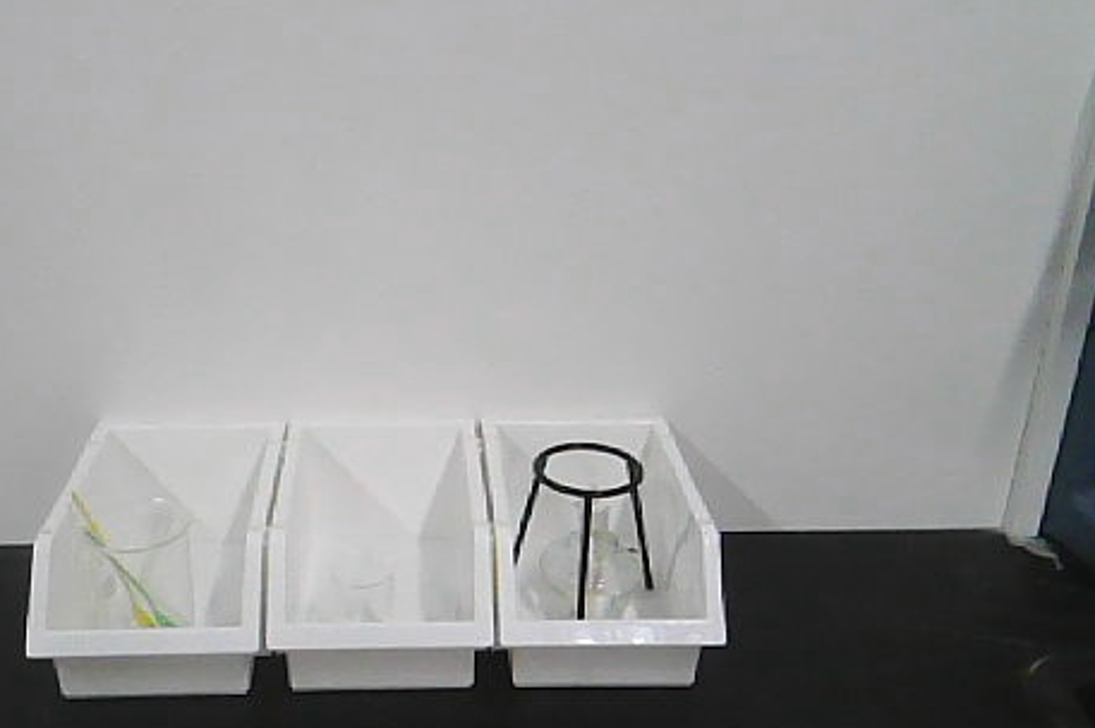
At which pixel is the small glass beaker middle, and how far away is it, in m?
(355, 595), 0.917 m
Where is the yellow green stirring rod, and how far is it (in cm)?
(144, 614), 90.2 cm
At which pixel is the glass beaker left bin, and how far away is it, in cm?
(128, 549), 98.6 cm
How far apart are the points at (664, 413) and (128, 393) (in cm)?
44.1
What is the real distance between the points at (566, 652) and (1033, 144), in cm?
53.1
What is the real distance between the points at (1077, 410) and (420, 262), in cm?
55.0
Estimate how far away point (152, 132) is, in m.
0.88
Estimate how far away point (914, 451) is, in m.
1.01
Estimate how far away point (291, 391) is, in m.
0.97
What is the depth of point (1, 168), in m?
0.89
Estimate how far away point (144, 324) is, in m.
0.94
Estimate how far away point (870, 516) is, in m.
1.04
